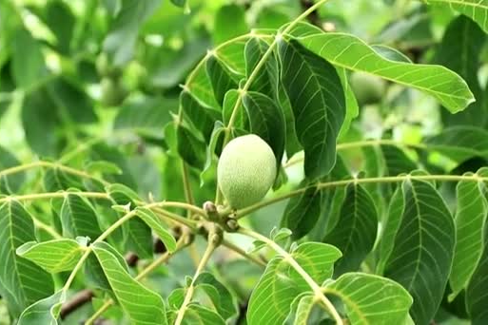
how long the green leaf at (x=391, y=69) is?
112mm

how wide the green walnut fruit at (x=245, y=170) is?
36mm

